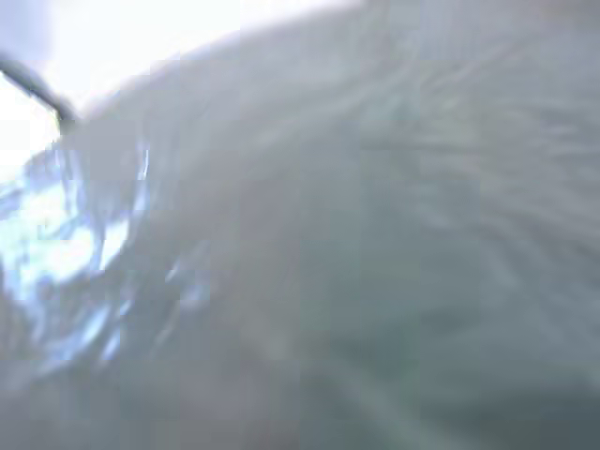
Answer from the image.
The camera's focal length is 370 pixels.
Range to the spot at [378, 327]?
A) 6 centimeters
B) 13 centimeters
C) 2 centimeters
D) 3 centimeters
B)
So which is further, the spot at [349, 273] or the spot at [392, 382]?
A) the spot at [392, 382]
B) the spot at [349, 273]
B)
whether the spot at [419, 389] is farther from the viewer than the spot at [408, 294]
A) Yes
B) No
B)
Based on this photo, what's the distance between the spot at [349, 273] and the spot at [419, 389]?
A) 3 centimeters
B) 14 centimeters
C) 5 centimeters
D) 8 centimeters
C)
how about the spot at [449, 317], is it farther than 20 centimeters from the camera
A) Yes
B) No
B)
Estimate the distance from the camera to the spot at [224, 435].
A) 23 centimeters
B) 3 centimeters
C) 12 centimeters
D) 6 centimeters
C)
